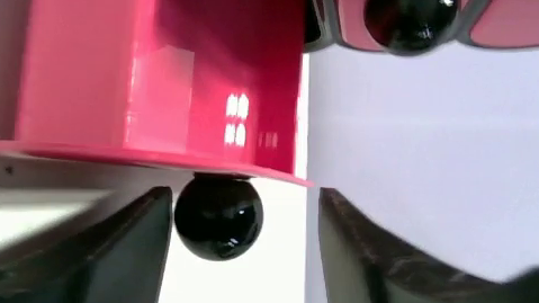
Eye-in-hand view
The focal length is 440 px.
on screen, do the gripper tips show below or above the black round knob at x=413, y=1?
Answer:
Below.
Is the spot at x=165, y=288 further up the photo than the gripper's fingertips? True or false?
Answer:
False.
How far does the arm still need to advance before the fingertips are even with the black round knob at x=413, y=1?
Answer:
40mm.
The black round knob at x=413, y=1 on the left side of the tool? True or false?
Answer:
false
